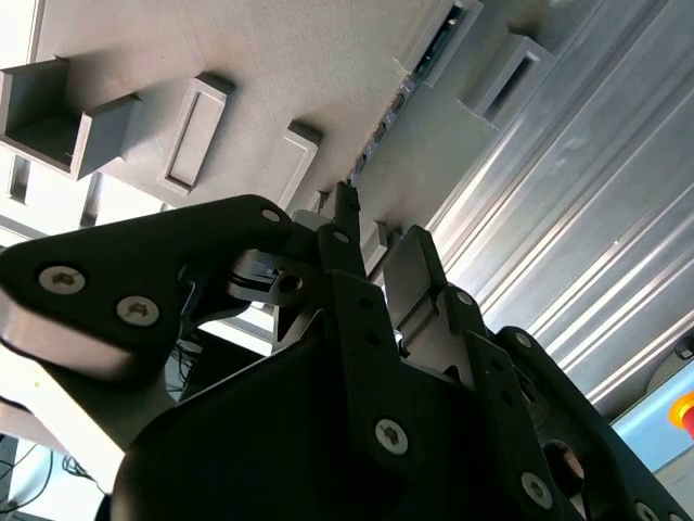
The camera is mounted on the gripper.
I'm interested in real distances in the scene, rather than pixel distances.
| distance the spot at pixel (51, 483) to the spot at pixel (601, 503) | 2.046 m |
| the spot at pixel (31, 124) depth estimate | 0.195 m |
| range the spot at pixel (31, 124) to the spot at pixel (288, 173) | 0.119 m |
